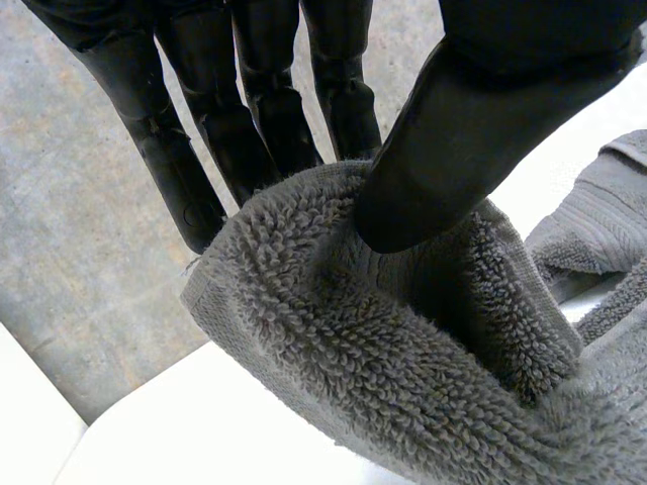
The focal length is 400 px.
Between point (96, 262) and point (56, 470), the greater distance from the camera belongs to point (96, 262).
The depth of point (58, 421) is twenty-two inches.
From where the picture was taken, point (100, 122) is about twenty-three inches away.
Seen from the camera, point (63, 224) lies at a depth of twenty-three inches.
Point (100, 122) and point (161, 404) sit about sixteen inches from each other.
